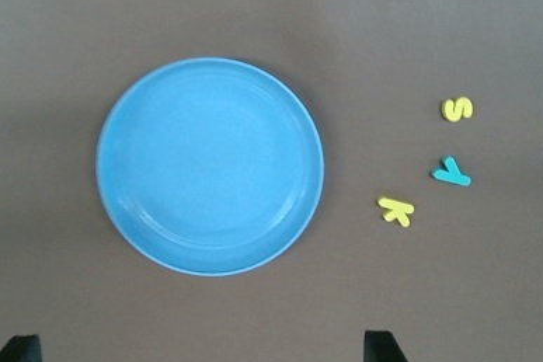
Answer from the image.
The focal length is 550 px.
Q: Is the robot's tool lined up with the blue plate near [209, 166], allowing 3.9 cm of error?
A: Yes
